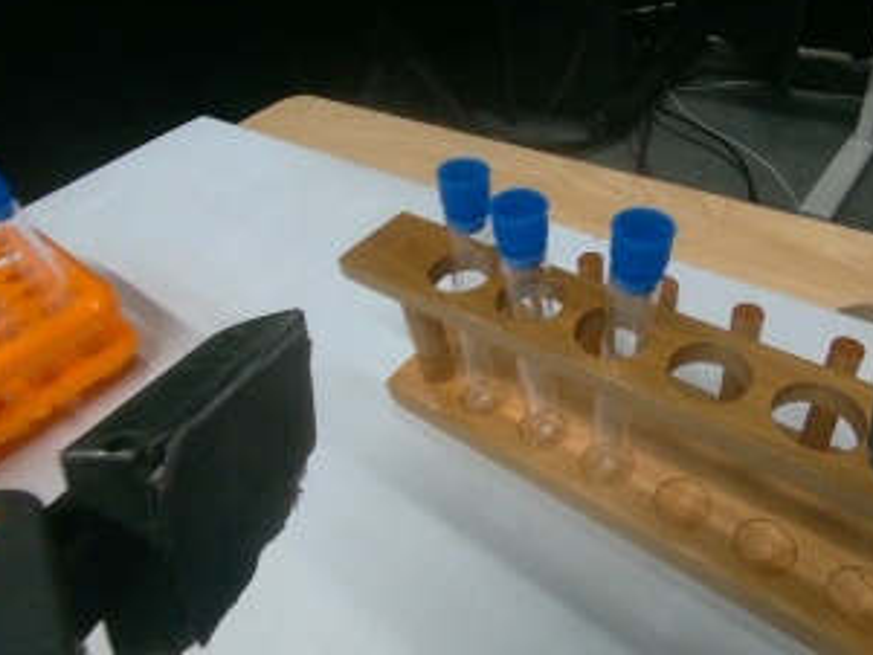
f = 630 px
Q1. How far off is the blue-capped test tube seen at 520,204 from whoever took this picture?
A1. ~0.173 meters

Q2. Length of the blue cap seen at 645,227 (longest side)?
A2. ~0.022 meters

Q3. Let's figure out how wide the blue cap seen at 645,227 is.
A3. ~0.013 meters

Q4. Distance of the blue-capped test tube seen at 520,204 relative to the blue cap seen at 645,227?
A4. ~0.035 meters

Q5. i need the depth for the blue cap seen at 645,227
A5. ~0.160 meters

